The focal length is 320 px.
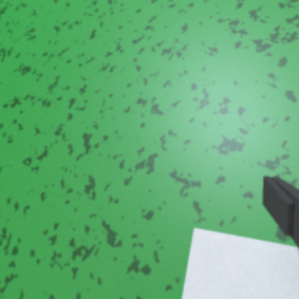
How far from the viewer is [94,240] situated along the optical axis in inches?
6.81

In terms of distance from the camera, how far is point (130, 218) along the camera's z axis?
16.9cm

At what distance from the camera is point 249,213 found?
5.73 inches

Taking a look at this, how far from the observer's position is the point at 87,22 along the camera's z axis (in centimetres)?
25.2

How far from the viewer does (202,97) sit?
17.9cm

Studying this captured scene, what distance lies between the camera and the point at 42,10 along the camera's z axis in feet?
0.945
